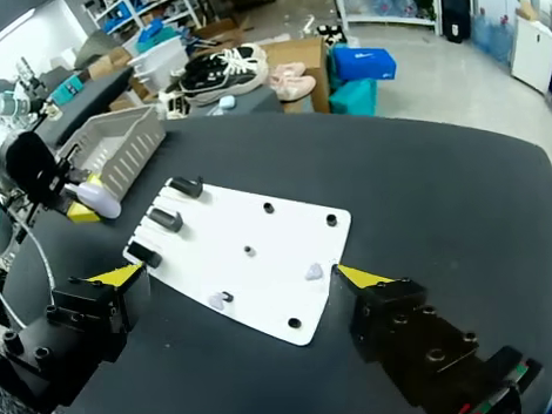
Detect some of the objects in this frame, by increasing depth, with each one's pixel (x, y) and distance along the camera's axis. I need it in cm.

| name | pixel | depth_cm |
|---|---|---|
| white plastic board | [262, 263] | 26.7 |
| gray plastic basket | [115, 146] | 62.5 |
| black sneaker | [242, 69] | 74.2 |
| pink shoe | [287, 89] | 84.2 |
| pink shoe | [297, 69] | 92.9 |
| cardboard box | [311, 52] | 106.6 |
| blue box | [358, 96] | 107.9 |
| blue box | [351, 63] | 108.5 |
| white plastic bin | [154, 68] | 158.6 |
| cardboard box | [119, 58] | 204.3 |

